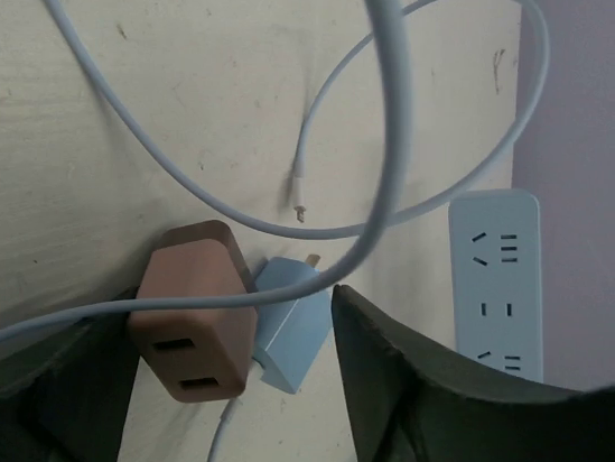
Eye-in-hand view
Which half of the frame is the worse place to drop a tool that must not touch the power strip, right or left?
Right.
Would the power strip be cut away before the middle if you cropped the photo bit by bit from its right side?
Yes.
